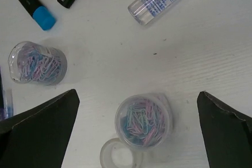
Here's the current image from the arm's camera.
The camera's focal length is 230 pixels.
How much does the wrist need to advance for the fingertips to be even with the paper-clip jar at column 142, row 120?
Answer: 2.7 cm.
